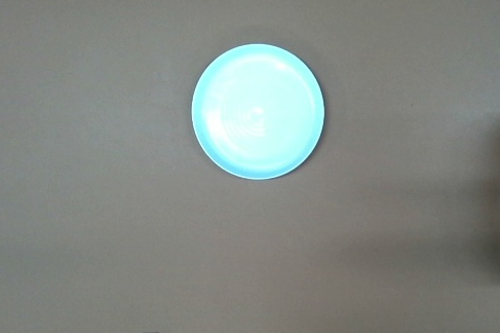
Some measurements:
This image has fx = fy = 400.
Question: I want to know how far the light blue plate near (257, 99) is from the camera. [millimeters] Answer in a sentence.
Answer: The z-distance from the camera to the light blue plate near (257, 99) is 566 millimeters.

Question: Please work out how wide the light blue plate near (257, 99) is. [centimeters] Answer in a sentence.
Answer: The width across the light blue plate near (257, 99) works out to 18.5 centimeters.

